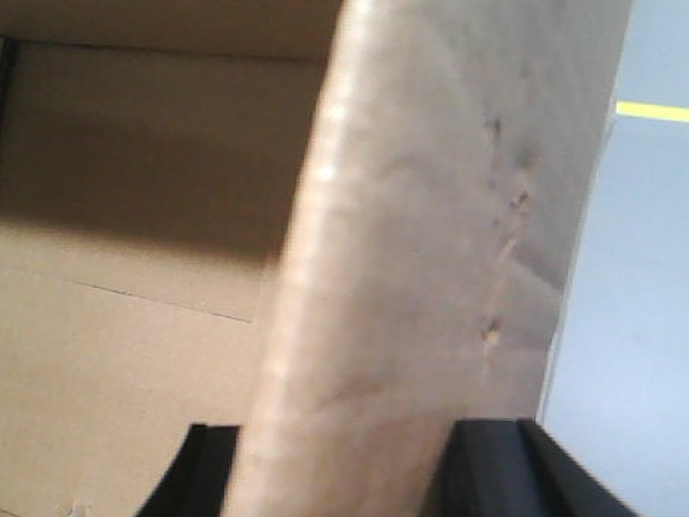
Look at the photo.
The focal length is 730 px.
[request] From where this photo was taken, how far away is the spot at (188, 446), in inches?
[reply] 4.0 in.
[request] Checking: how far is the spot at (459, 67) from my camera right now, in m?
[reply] 0.094 m.
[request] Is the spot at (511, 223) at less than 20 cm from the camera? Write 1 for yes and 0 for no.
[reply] 1
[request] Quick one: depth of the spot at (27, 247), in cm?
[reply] 40.2 cm.
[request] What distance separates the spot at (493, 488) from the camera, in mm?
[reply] 90 mm.
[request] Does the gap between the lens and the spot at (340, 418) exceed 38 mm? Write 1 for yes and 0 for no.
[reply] 1
